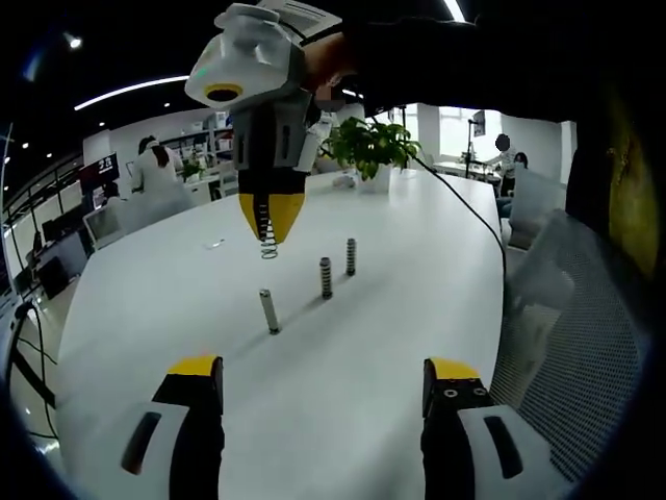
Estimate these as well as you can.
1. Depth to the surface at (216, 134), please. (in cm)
approximately 420.2 centimetres
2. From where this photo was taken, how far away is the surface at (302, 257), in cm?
approximately 41.1 centimetres
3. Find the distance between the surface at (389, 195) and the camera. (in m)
approximately 0.856 metres
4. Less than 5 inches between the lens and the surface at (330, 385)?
no
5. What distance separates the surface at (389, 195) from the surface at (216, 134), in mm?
approximately 5212 millimetres
